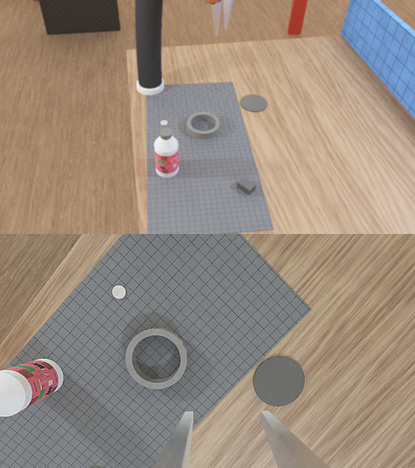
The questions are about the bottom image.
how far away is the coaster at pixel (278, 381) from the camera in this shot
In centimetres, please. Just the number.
43.3
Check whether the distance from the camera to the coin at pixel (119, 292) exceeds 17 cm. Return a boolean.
True
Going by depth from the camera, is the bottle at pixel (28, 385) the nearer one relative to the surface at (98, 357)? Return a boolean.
True
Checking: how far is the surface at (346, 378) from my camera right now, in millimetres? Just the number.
440
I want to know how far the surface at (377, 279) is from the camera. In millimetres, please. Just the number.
416
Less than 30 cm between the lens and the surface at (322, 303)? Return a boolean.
False
